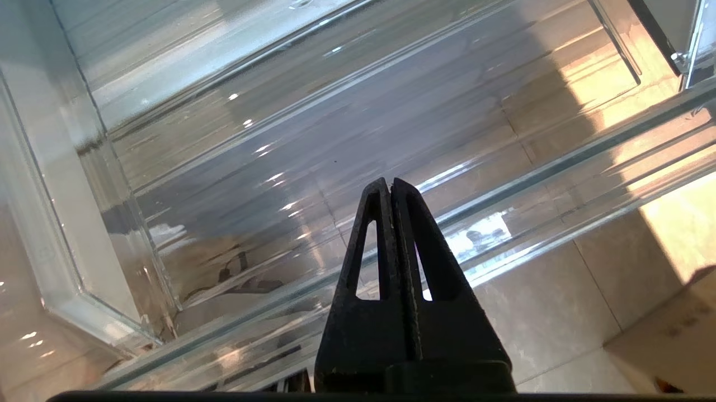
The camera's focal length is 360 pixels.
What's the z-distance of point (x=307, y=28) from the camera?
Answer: about 33.1 cm
